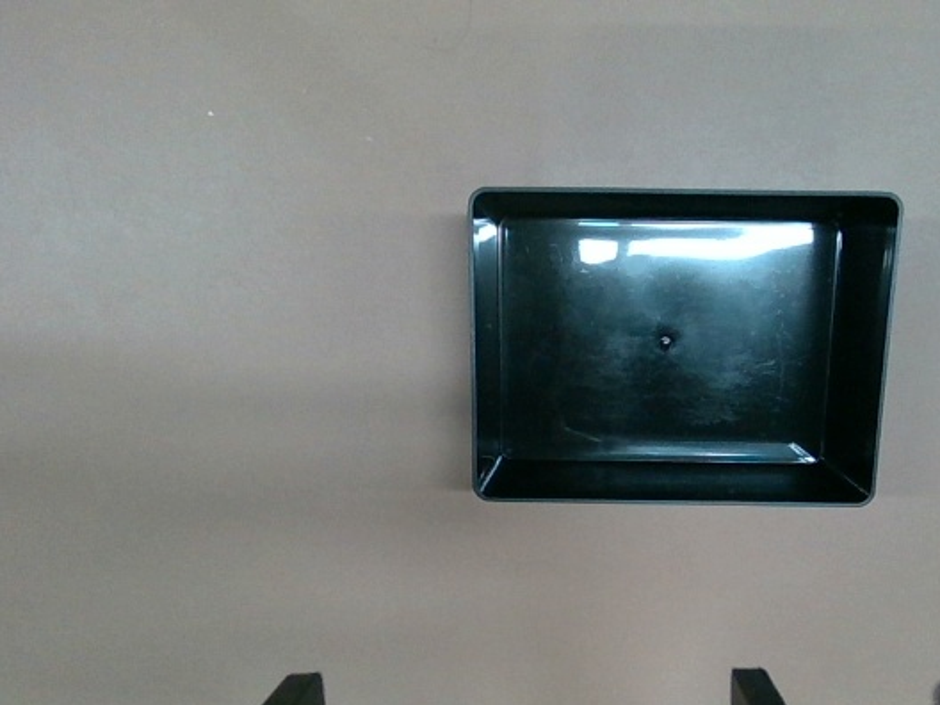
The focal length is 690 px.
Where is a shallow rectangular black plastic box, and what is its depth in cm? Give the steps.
Position in the image: (857, 349)
Edges: (472, 343), (885, 349)
Size in the image = sqrt((885 - 472)^2 + (349 - 343)^2) = 413 px
Actual size ≈ 33.4 cm
Depth = focal length * actual size / size in the image = 690 * 33.4 / 413 = 55.8 cm
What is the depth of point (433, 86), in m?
0.59
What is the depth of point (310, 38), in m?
0.58
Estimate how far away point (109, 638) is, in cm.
69.8
